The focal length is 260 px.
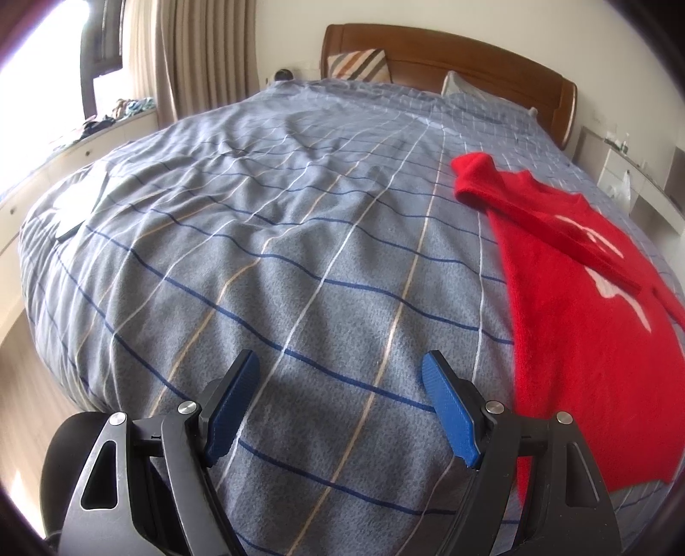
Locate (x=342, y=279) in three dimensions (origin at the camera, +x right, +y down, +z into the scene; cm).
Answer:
(0.2, -0.2, 15.6)

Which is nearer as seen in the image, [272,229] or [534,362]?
[534,362]

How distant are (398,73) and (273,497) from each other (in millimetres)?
1984

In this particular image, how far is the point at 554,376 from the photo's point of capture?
0.103 meters

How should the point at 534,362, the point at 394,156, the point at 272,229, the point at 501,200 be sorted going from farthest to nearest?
1. the point at 394,156
2. the point at 501,200
3. the point at 272,229
4. the point at 534,362

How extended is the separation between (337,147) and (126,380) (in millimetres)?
373

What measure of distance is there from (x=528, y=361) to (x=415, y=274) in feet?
0.288

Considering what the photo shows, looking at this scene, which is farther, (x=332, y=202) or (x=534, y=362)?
(x=332, y=202)

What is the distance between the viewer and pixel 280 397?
11.3 centimetres

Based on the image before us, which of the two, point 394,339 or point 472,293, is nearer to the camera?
point 394,339

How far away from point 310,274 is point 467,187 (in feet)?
0.598

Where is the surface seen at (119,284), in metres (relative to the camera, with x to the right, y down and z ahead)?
(-0.149, 0.000, 0.134)

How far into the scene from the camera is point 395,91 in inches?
40.91

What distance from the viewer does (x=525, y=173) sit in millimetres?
346

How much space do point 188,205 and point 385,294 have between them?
0.648 ft

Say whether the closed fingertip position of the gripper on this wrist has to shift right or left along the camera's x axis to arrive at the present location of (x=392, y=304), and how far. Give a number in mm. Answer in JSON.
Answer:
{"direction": "right", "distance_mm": 30}

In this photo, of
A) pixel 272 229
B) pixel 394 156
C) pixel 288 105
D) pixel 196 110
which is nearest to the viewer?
pixel 272 229

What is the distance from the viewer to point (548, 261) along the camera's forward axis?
0.172 meters

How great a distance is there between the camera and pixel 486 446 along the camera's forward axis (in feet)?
0.185

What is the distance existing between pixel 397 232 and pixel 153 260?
0.596ft

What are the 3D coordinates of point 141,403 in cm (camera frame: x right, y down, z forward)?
(-10.3, 6.2, 9.8)

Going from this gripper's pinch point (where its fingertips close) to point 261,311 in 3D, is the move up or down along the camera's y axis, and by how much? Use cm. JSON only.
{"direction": "up", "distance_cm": 2.0}

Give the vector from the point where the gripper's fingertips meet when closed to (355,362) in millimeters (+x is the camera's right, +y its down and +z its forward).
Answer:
(9, 3, -6)

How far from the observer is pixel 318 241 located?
0.179 meters

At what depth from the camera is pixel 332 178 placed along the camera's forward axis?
0.840 feet

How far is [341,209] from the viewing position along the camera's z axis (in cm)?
20.9

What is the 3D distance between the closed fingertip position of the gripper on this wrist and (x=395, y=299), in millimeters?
44
